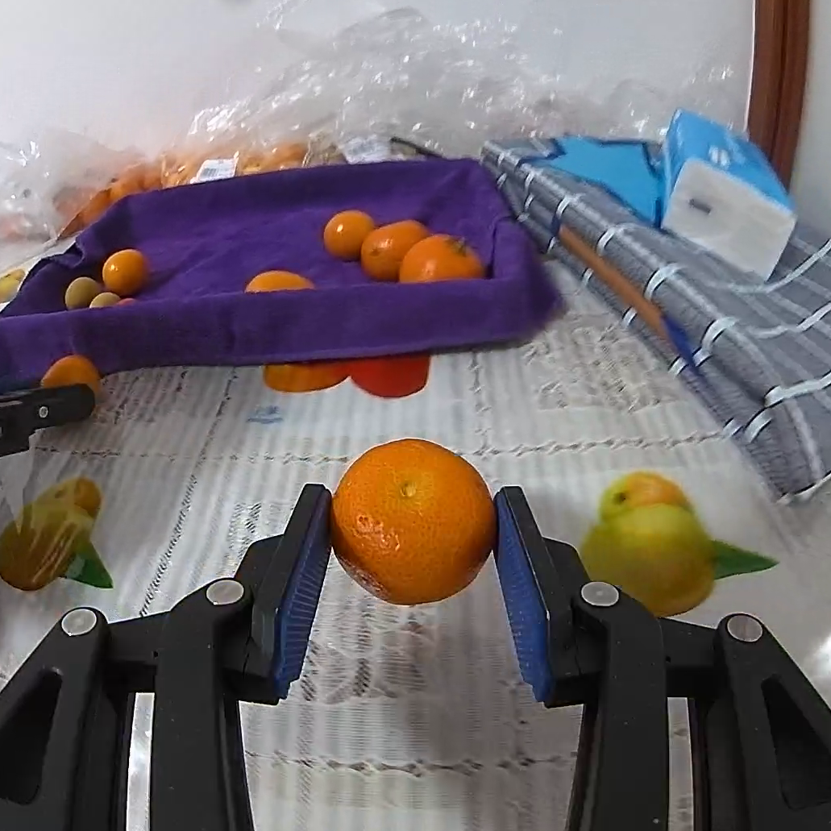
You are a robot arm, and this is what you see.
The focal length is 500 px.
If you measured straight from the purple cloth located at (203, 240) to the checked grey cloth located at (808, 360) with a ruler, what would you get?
My estimate is 0.413 metres.
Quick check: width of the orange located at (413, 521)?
0.036 metres or so.
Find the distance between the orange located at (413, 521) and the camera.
The depth is 0.097 metres.
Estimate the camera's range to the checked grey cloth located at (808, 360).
0.189 metres or so.
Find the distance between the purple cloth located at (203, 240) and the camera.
It's about 0.360 metres away.
